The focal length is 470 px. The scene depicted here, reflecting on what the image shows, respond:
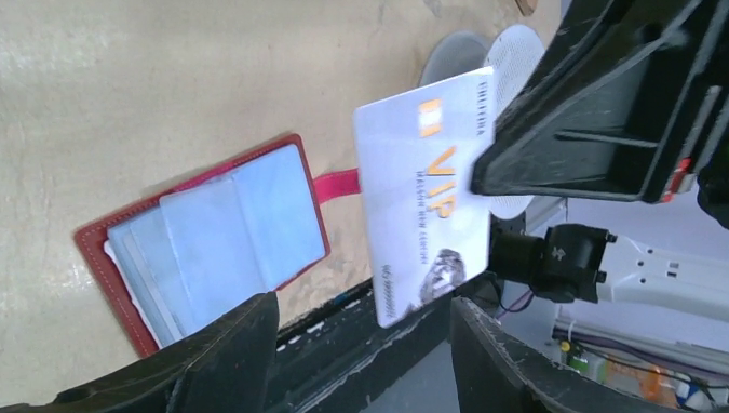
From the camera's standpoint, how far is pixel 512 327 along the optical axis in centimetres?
70.4

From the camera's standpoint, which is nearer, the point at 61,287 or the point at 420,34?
the point at 61,287

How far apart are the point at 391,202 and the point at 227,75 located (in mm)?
205

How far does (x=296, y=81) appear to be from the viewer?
0.35m

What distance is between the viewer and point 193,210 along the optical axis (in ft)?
0.94

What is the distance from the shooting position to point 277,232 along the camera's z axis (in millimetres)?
338

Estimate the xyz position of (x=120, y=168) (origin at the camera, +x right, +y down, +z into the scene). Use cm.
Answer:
(-13.4, -2.1, 26.3)

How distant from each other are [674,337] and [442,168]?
32.24 inches

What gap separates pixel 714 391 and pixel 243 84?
34.17 inches

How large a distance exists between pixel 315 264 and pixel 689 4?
0.977 feet

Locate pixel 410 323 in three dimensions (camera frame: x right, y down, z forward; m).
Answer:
(0.050, 0.124, 0.485)

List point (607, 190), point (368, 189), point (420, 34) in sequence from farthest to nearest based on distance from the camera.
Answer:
point (420, 34), point (607, 190), point (368, 189)

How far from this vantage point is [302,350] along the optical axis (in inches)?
14.86

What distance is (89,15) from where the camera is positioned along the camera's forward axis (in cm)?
24.4

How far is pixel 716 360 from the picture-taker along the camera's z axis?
27.91 inches

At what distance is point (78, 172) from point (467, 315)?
0.729 feet

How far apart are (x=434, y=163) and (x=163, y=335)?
0.701ft

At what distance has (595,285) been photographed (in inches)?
18.82

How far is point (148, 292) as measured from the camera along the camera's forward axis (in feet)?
0.88

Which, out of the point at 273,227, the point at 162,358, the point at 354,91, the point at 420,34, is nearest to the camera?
the point at 162,358

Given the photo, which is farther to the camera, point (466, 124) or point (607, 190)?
point (607, 190)

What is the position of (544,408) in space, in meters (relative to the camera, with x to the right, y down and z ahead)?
(0.025, 0.028, 0.062)

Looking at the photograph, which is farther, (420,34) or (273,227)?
(420,34)
